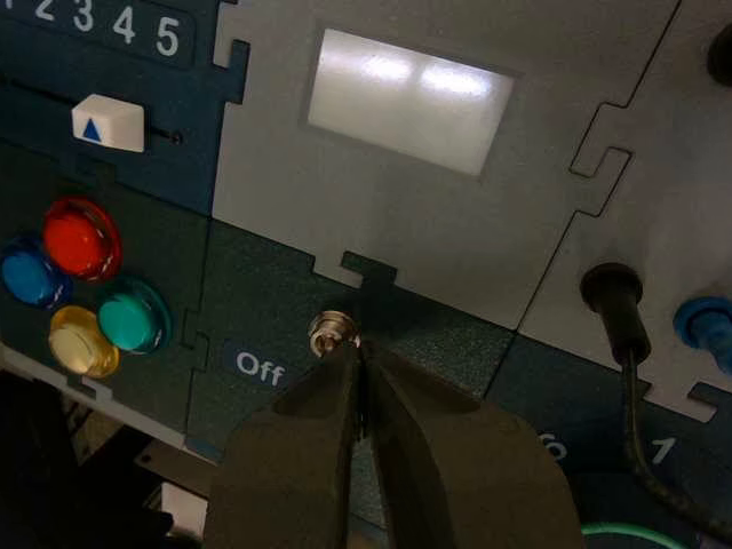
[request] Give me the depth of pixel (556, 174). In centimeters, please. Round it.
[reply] 12 cm
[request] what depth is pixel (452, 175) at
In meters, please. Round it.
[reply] 0.13 m
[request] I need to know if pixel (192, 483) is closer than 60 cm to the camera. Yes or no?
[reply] yes
